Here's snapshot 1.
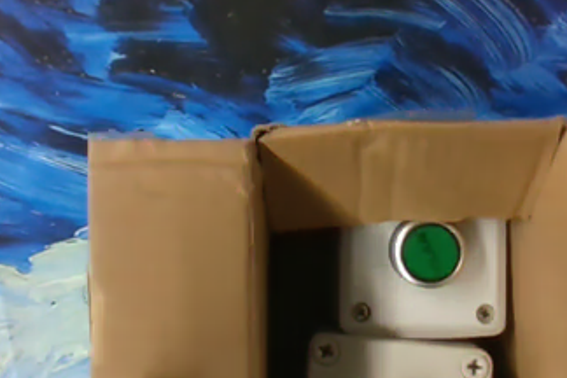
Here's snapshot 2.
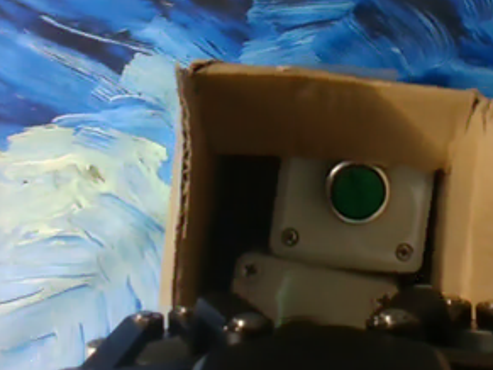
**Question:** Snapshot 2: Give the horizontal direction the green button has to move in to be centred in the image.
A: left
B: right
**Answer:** A

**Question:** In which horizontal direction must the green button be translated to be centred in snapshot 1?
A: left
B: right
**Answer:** A

